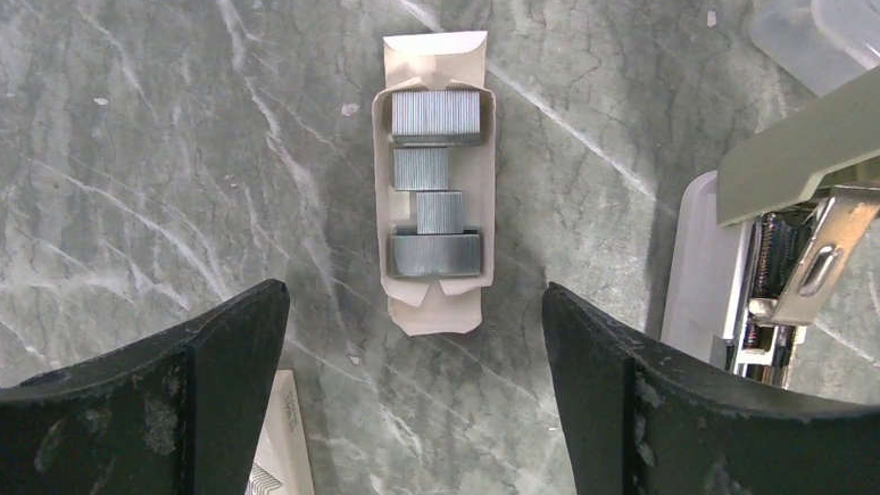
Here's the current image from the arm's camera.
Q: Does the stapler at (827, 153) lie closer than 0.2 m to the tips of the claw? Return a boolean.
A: True
